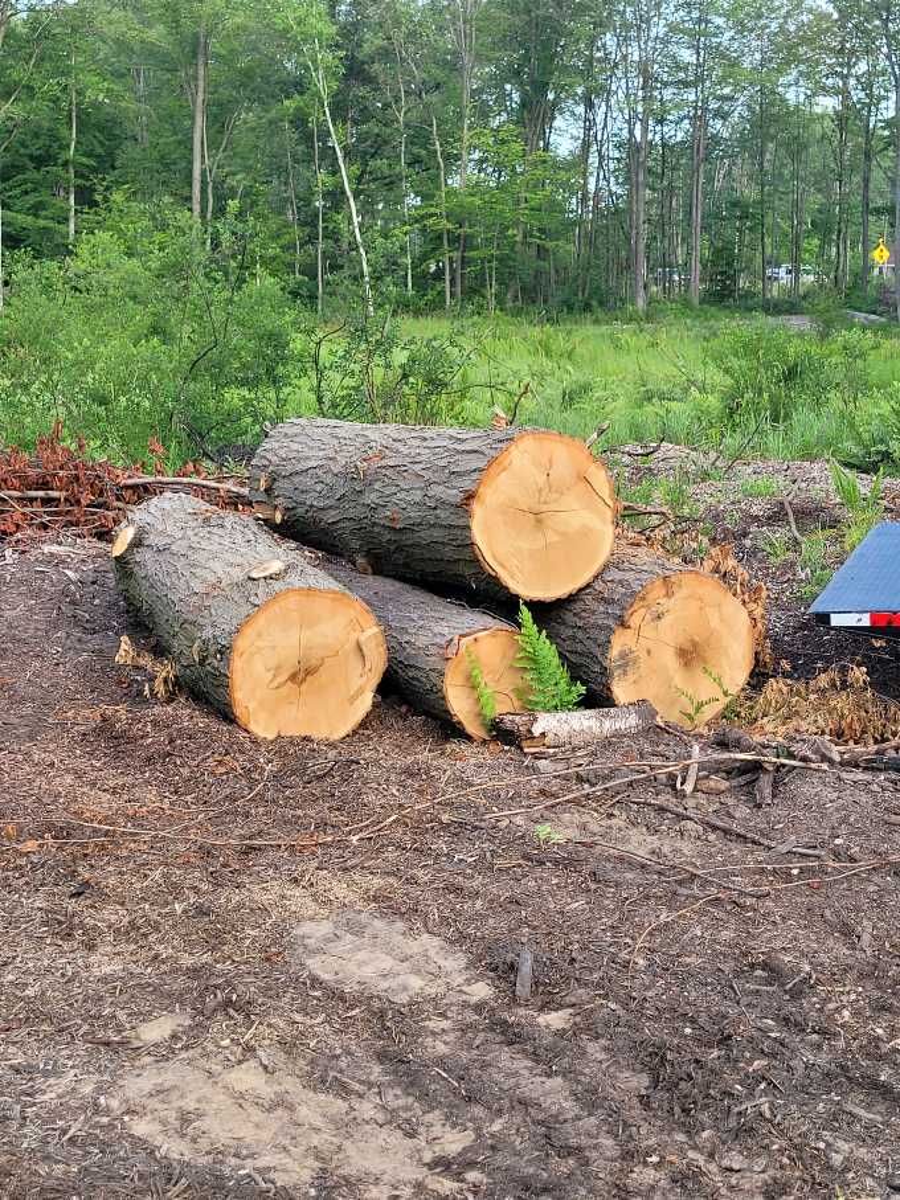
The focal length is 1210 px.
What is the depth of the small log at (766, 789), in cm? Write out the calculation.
Endpoints: (766, 765), (762, 808)
Real size ~ 16.0 cm
Apparent size = sqrt((766 - 762)**2 + (808 - 765)**2) = 43 px
Depth = focal length * real size / apparent size = 1210 * 16.0 / 43 = 450.2 cm
